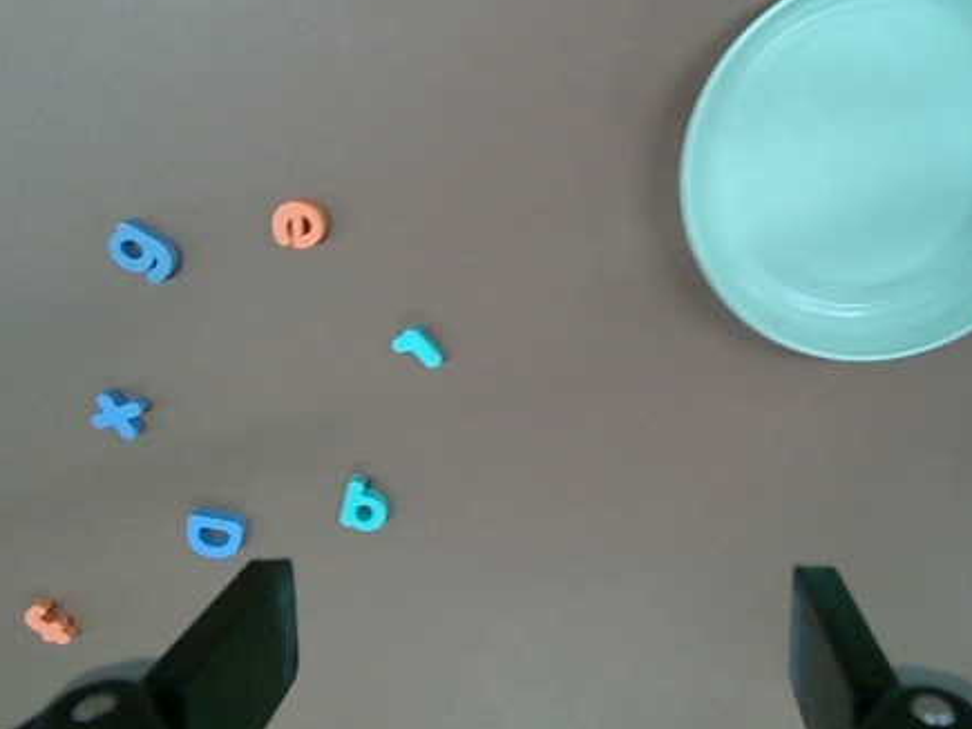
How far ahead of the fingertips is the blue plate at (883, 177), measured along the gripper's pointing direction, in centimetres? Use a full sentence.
Along where the gripper points, the separation between its tips and the blue plate at (883, 177) is 28.8 centimetres.

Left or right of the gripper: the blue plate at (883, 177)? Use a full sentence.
Relative to my fingers, the blue plate at (883, 177) is on my right.

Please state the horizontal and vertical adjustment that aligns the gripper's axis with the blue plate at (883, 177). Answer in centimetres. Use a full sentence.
It's 15.4 centimetres to the right and 7.5 centimetres up in the gripper's frame.

